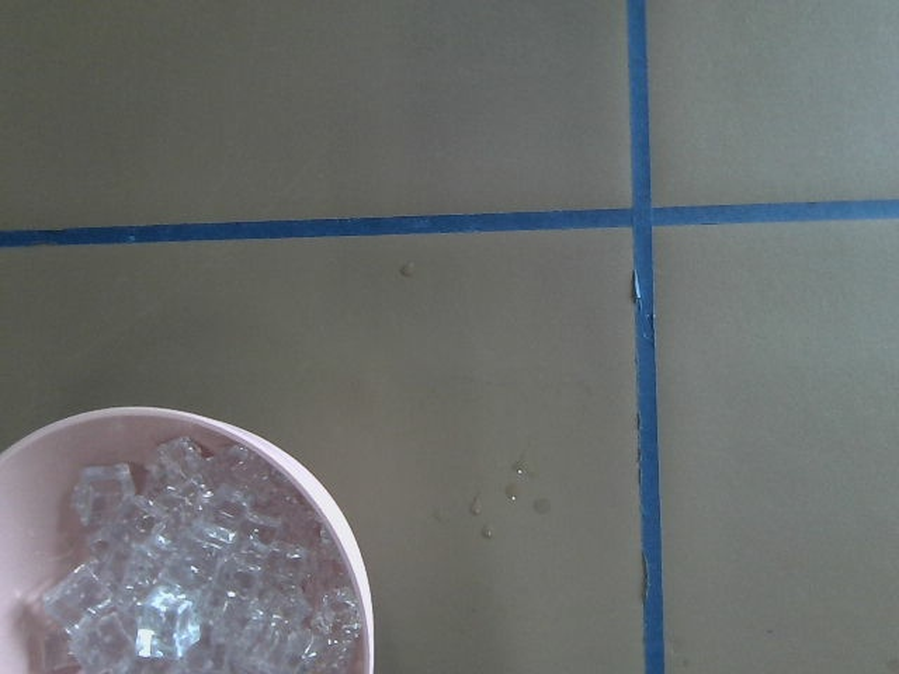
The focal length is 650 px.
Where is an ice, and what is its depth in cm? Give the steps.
Position in the image: (104, 485)
Opposite edges: (71, 498), (134, 492)
Size in the image = sqrt((134 - 71)**2 + (498 - 492)**2) = 63 px
Actual size ~ 3.2 cm
Depth = focal length * actual size / size in the image = 650 * 3.2 / 63 = 33.0 cm
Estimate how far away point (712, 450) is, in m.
0.348
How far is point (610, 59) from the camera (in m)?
0.359
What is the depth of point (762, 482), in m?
0.346
